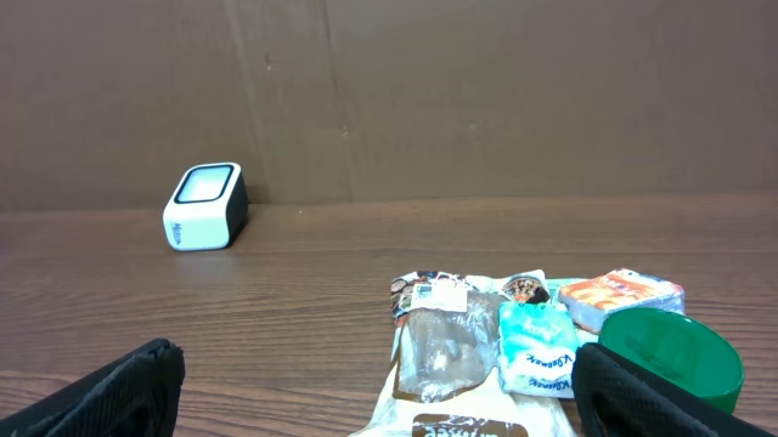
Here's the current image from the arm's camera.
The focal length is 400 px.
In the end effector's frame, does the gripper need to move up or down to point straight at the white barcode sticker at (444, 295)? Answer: down
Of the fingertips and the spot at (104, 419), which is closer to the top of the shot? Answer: the fingertips
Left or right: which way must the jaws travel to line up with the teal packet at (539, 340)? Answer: right
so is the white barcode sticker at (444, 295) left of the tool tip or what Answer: nope
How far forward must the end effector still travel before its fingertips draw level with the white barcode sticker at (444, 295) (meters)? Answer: 0.218 meters
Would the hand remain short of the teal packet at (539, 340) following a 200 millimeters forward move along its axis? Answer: nope
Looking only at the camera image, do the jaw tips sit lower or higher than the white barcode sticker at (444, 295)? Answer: lower
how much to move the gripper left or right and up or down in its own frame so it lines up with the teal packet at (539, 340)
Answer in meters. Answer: 0.104 meters to the right; 0.117 meters down
